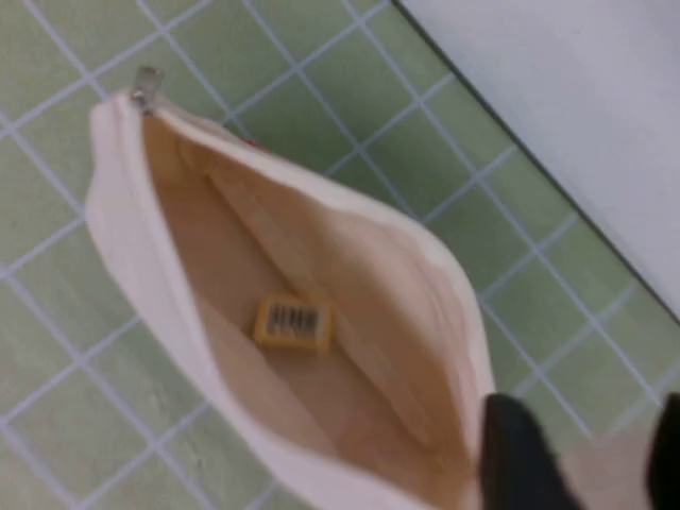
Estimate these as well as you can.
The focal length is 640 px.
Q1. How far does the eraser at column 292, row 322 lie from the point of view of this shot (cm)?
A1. 29.5 cm

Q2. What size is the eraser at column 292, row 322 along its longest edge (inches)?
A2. 1.4 in

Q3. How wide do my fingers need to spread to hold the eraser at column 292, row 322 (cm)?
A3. 2.4 cm

